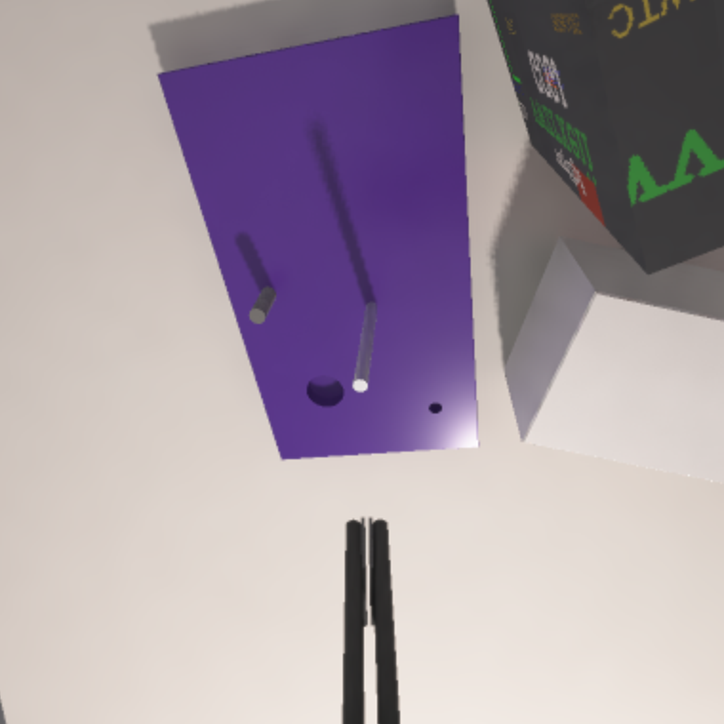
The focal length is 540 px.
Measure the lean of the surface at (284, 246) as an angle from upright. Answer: About 90 deg.
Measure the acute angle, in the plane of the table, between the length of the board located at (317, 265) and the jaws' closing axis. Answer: About 82 deg.
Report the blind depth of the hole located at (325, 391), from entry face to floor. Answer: About 0.008 metres.
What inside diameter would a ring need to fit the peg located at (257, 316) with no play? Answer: About 0.007 metres.
